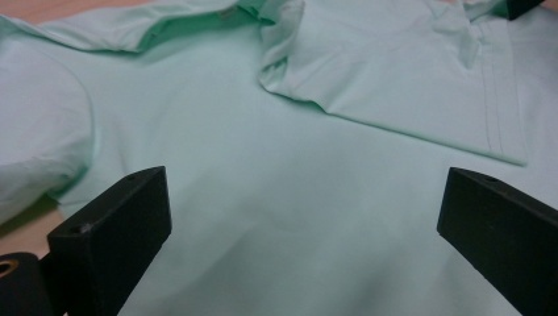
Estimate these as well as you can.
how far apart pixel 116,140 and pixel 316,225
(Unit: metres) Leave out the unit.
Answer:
0.111
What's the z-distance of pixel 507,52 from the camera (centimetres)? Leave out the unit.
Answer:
21.0
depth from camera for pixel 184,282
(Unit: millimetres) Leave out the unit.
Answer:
112
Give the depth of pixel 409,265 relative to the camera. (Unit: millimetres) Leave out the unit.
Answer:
121
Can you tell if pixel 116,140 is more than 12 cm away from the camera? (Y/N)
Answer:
Y
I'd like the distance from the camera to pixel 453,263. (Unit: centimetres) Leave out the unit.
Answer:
12.2
